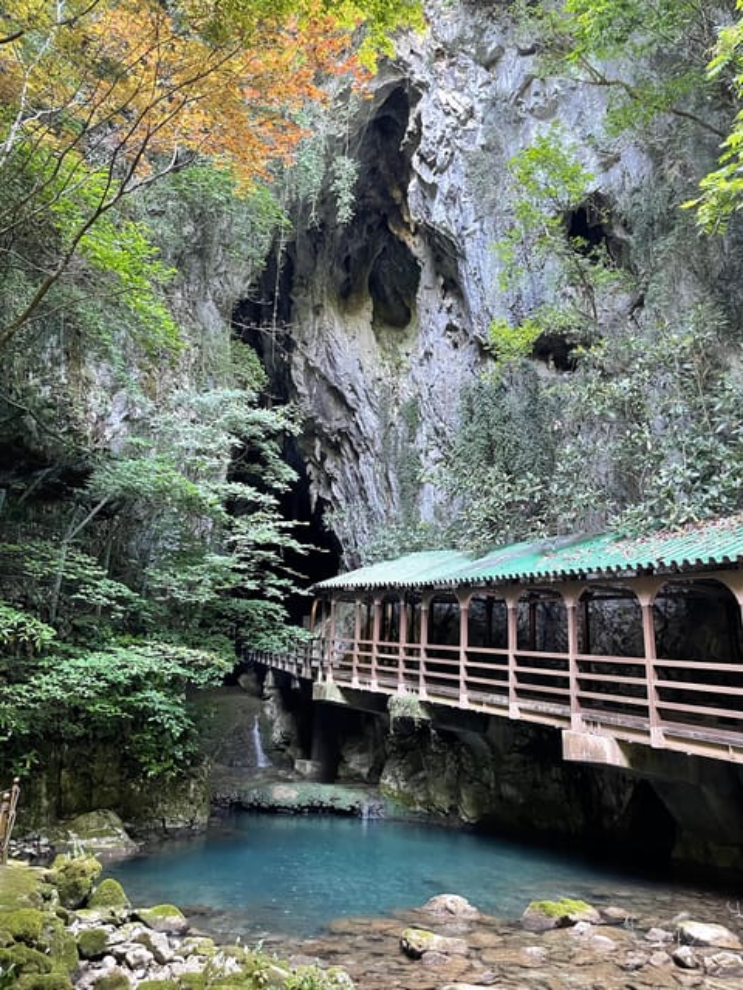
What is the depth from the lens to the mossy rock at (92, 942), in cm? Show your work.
Edge pixels: (92, 928), (92, 961)
Physical size parallel to the image plane ≈ 28.8 cm
Apparent size = 961 − 928 = 33 px
Focal length ≈ 630 px
Depth = focal length × physical size ÷ apparent size = 630 × 28.8 ÷ 33 = 549.8 cm
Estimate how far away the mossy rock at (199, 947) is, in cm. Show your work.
Edge pixels: (180, 947), (215, 947)
Physical size parallel to the image plane ≈ 32.9 cm
Apparent size = 215 − 180 = 35 px
Depth = focal length × physical size ÷ apparent size = 630 × 32.9 ÷ 35 = 592.2 cm
